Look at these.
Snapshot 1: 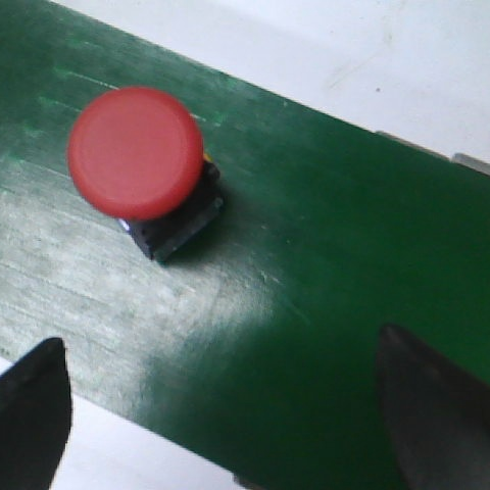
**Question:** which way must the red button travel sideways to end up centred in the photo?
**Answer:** right

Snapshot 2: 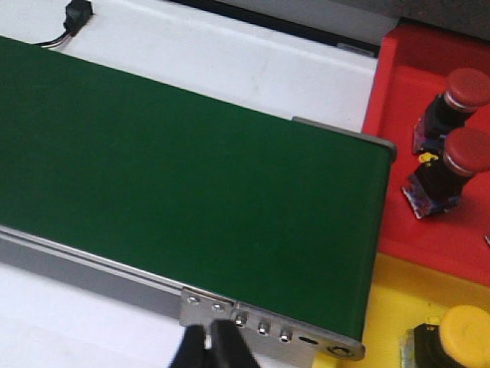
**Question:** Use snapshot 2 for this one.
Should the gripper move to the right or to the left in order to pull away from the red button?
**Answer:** left

